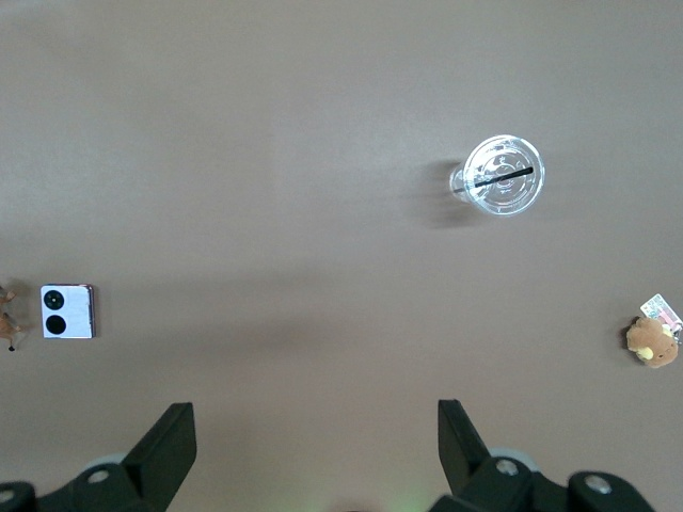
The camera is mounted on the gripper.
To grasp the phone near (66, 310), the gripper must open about 0.083 metres.
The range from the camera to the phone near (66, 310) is 0.644 metres.
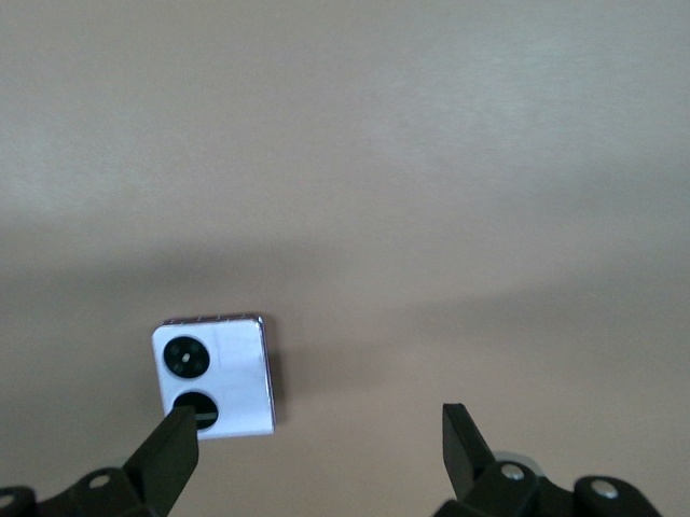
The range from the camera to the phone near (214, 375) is 0.275 metres.
